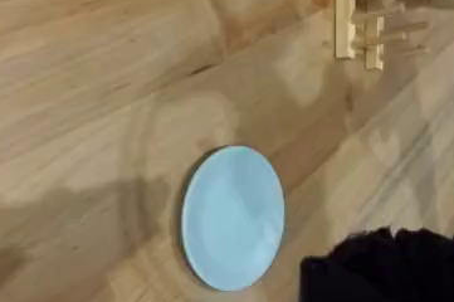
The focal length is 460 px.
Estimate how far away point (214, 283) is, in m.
0.351
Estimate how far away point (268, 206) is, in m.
0.397
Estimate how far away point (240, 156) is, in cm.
36.6
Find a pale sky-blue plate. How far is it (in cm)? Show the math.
Pixel: (232, 220)
Edge pixels: (232, 146), (232, 290)
Apparent span = 290 − 146 = 144 px
True span ≈ 11.4 cm
Distance from the camera = focal length × true span ÷ apparent span = 460 × 11.4 ÷ 144 = 36.4 cm
